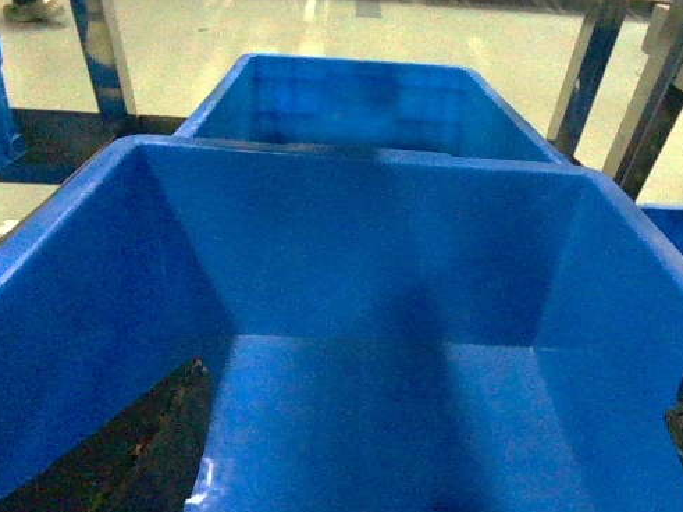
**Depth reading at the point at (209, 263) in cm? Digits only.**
45.2

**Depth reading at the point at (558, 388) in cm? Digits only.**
42.4

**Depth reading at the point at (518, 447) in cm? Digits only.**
39.7

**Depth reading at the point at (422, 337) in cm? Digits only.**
48.3

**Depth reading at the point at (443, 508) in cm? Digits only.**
35.7

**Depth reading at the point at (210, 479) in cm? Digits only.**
37.3

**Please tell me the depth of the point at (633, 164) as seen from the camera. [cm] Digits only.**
79.6

